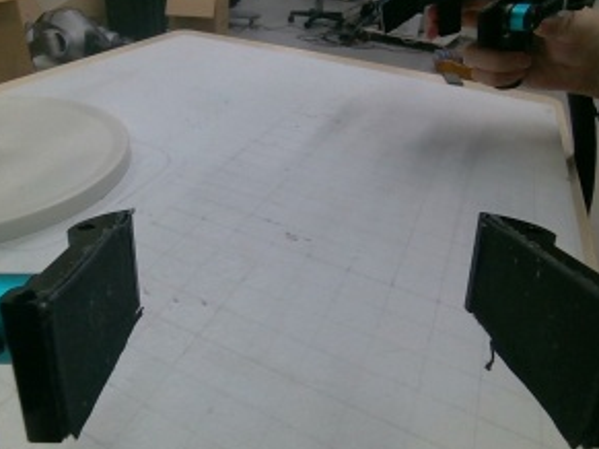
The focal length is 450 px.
Prompt: What's the depth to the spot at <38, 58> (mm)?
Response: approximately 2189 mm

Prompt: Please compare the spot at <482, 126> and the spot at <573, 33> and say which is nearer to the camera.
Response: the spot at <573, 33>

Prompt: Is the spot at <178, 101> at a shallower depth than the spot at <87, 192>?
Response: no

